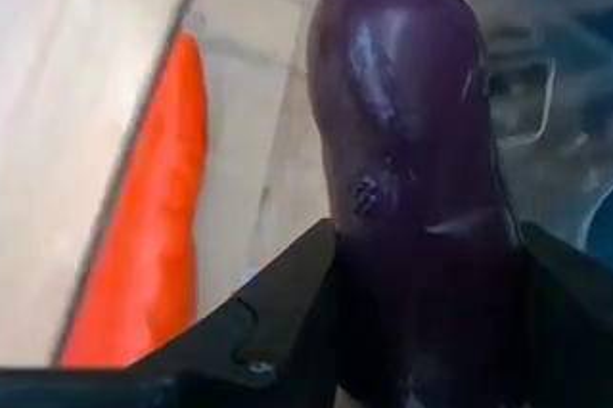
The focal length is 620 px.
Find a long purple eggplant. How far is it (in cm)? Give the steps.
Location: (430, 253)
Opposite edges: (328, 179), (494, 161)
Span in pixels = √((494 − 328)² + (179 − 161)²) = 167 px
Physical span ≈ 2.4 cm
Depth = focal length × physical span / span in pixels = 620 × 2.4 / 167 = 8.9 cm
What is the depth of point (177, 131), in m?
0.23
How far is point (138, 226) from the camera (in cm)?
22.0
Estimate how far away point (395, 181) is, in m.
0.09
